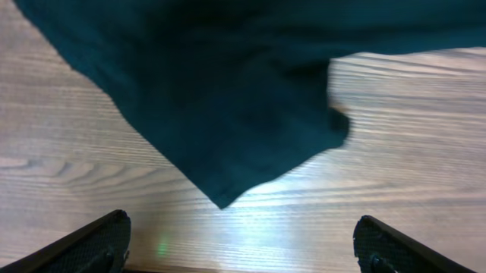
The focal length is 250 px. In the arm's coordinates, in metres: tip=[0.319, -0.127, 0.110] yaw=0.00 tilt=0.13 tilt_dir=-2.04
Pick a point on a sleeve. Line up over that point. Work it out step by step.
Sleeve: at (227, 106)
Going straight down, the gripper lands at: (252, 99)
Error right in the picture ≈ -0.020 m
Error up in the picture ≈ -0.007 m
Picture right, in the arm's axes = (cos(yaw), sin(yaw)) = (cos(0.00), sin(0.00)) = (1.000, 0.000)
Picture up, in the arm's axes = (-sin(yaw), cos(yaw)) = (0.000, 1.000)
Move = error right * picture right + error up * picture up = -0.020 * (1.000, 0.000) + (-0.007) * (0.000, 1.000) = (-0.020, -0.007) m
Goal = tip + move = (0.319, -0.127) + (-0.020, -0.007) = (0.299, -0.134) m
Distance to move = sqrt((-0.020)^2 + (-0.007)^2) = 0.021 m
Lined up to begin with (within 0.02 m)? 0.021 >= 0.02, so no
